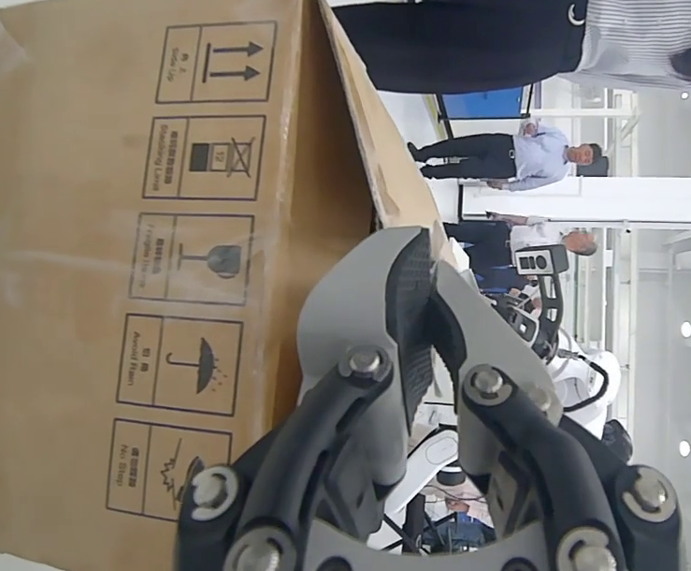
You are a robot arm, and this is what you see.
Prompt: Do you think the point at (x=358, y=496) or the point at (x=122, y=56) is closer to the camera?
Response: point at (x=358, y=496)

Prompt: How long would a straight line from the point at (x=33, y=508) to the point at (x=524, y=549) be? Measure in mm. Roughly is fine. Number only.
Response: 184

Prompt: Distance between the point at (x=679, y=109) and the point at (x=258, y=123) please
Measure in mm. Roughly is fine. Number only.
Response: 6661

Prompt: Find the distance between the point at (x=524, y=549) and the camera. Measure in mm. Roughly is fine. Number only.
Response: 60

